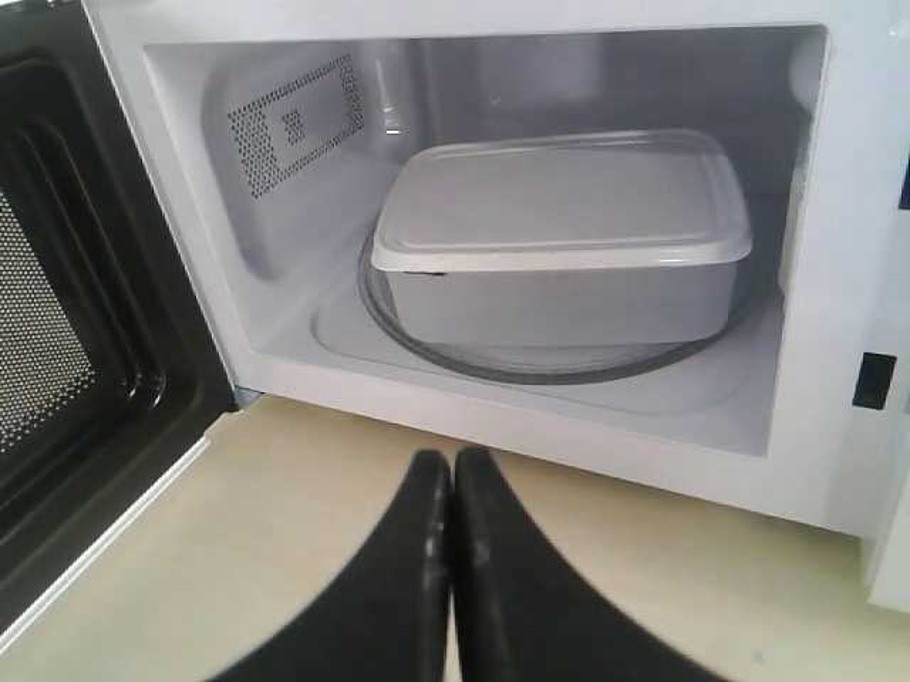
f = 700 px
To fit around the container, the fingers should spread 0.180 m.
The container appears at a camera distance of 0.333 m.
